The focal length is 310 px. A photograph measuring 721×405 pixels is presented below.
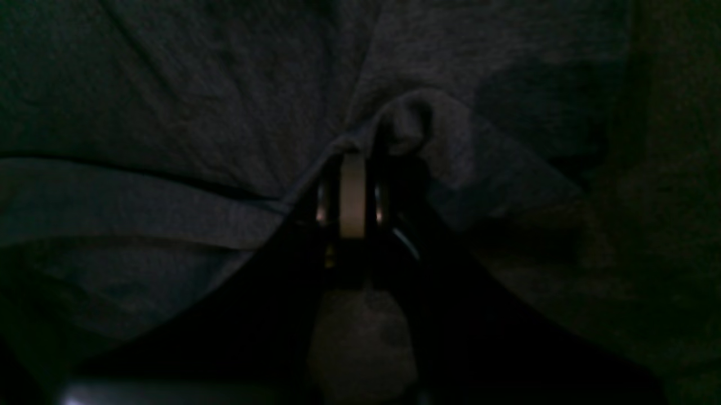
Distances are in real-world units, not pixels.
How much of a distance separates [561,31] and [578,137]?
0.030 metres

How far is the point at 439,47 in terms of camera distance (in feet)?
0.308

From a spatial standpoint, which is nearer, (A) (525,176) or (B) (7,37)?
(A) (525,176)

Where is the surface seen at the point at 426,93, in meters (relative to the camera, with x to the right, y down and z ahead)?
(0.020, -0.034, 0.097)

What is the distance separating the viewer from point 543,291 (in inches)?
4.34

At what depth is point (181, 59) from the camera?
0.127m

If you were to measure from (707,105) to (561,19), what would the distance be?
4.4cm

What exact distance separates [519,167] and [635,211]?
1.58 inches

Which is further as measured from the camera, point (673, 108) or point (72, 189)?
point (72, 189)

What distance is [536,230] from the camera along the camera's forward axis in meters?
0.103

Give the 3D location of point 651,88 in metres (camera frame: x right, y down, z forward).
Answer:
(0.079, -0.031, 0.083)

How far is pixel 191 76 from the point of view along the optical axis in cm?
12.9

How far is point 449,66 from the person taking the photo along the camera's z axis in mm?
93

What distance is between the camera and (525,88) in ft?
0.300

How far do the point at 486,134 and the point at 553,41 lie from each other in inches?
1.19

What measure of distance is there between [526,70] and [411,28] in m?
0.037

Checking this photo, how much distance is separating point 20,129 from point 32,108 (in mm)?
21

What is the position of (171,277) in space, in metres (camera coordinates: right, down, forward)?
(-0.106, 0.042, 0.172)

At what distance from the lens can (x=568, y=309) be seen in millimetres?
111

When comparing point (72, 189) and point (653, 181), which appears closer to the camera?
point (653, 181)

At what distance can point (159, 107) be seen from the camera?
140mm
